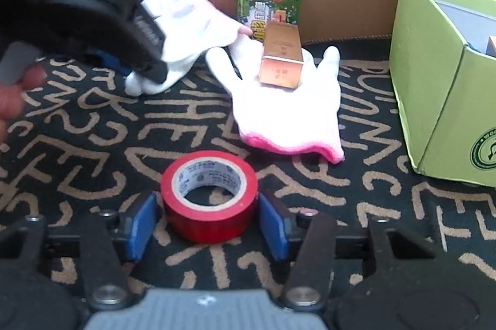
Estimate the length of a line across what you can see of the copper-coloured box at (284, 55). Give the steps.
Physical size ≈ 3.0 cm
Opposite edges: (263, 52), (302, 58)
Size in the image = sqrt((302 - 263)^2 + (58 - 52)^2) = 39 px
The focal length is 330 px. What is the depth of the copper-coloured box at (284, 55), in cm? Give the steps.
Depth = focal length * physical size / size in the image = 330 * 3.0 / 39 = 25.4 cm
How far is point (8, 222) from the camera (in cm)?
15.1
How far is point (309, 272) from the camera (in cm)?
6.4
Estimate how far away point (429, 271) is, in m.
0.055
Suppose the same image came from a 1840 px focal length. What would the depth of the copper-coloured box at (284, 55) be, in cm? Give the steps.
Depth = focal length * physical size / size in the image = 1840 * 3.0 / 39 = 141.5 cm
